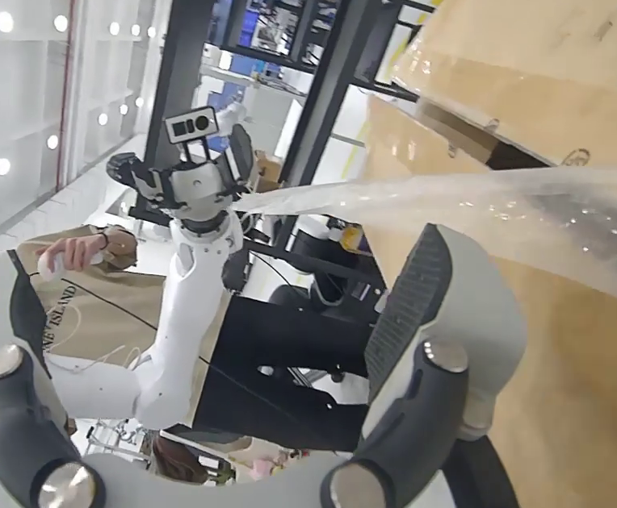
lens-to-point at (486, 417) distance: 3 inches.
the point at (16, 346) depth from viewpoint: 3 inches.
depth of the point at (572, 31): 6 inches.
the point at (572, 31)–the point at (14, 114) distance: 214 inches.
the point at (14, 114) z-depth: 156 inches.
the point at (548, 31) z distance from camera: 7 inches.
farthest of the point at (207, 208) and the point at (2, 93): The point at (2, 93).
